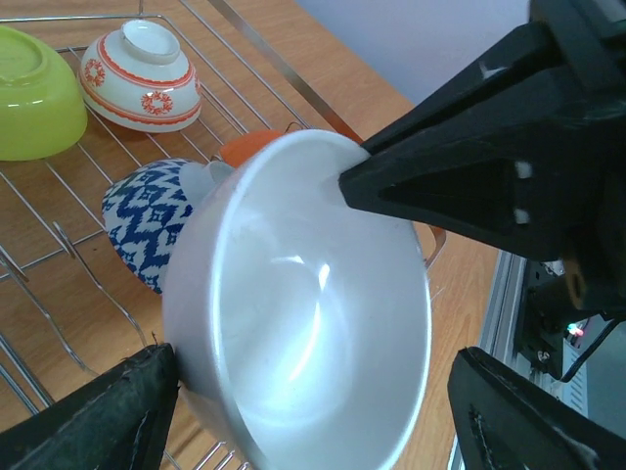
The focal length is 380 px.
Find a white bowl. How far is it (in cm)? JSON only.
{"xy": [138, 78], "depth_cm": 33.1}
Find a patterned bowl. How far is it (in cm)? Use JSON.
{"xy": [147, 206], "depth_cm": 21.2}
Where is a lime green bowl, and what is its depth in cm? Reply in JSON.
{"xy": [42, 107], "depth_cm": 27.9}
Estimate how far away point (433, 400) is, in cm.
37.8
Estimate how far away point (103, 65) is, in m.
0.33
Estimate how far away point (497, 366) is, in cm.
7.7
